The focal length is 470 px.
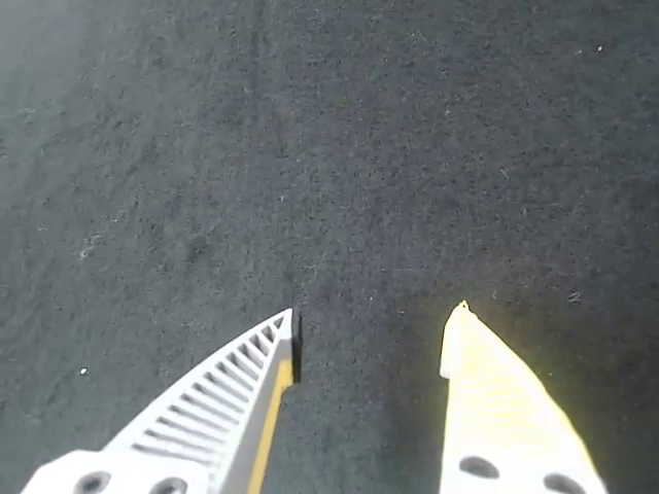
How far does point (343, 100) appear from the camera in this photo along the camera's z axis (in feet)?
0.672

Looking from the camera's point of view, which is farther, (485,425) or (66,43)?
(66,43)

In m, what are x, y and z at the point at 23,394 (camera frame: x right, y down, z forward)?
(-0.124, 0.064, 0.197)

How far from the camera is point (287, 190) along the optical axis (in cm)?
19.6

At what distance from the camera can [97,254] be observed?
0.692ft

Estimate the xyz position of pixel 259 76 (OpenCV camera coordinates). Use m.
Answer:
(-0.028, -0.078, 0.222)

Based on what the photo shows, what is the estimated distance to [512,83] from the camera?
18.7 cm

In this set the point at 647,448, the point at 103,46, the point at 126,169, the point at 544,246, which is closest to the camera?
the point at 647,448

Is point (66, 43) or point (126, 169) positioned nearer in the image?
point (126, 169)

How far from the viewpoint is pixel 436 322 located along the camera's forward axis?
0.162m

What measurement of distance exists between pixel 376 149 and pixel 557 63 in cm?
7.8

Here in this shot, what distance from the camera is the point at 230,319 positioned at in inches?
7.22

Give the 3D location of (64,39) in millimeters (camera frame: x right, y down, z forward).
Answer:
(-145, -116, 269)

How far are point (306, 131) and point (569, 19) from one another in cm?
11.6

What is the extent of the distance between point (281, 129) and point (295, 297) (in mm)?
78

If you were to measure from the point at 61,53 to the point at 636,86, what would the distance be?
0.929 ft

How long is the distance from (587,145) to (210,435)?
6.32 inches

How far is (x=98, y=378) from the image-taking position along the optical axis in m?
0.191

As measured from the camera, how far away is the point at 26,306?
21.1 cm

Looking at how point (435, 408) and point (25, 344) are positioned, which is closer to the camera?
point (435, 408)

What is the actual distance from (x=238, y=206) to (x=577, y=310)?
0.133 m

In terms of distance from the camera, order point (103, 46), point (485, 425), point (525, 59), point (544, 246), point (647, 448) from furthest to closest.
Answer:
point (103, 46) → point (525, 59) → point (544, 246) → point (647, 448) → point (485, 425)

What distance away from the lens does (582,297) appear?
153 millimetres
